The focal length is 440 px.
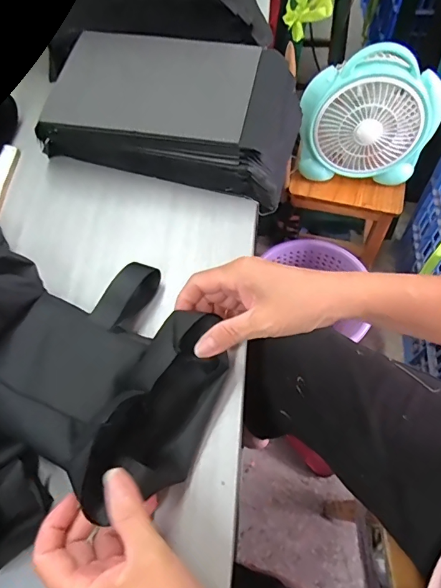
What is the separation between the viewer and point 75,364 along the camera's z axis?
0.366 metres

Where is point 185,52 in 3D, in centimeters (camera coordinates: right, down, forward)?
(-4.0, -28.0, 50.6)

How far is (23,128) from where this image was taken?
1.800ft

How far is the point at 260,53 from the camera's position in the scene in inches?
19.44

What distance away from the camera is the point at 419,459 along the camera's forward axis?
1.406 ft

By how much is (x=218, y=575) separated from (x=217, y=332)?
7.22 inches

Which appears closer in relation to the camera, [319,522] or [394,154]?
[394,154]

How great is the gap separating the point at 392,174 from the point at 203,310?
2.010 feet

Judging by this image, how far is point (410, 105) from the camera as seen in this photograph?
29.46 inches

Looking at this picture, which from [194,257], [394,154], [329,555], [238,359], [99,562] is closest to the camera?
[99,562]

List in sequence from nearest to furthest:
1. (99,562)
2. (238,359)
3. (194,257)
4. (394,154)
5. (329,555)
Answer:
(99,562) → (238,359) → (194,257) → (394,154) → (329,555)

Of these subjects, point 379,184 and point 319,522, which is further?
point 319,522

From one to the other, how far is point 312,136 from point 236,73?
0.346 metres

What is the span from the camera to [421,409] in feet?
1.455

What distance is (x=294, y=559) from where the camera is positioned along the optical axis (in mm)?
955

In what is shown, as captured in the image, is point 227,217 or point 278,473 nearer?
point 227,217

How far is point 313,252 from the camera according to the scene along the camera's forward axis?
1001mm

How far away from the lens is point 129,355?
14.66 inches

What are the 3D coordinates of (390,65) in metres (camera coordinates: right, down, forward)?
(0.268, -0.360, 0.689)

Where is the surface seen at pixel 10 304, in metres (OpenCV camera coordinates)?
(-0.180, 0.009, 0.375)

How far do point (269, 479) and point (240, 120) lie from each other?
854mm

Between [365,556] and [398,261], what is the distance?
823 millimetres

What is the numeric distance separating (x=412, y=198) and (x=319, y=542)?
93.7cm
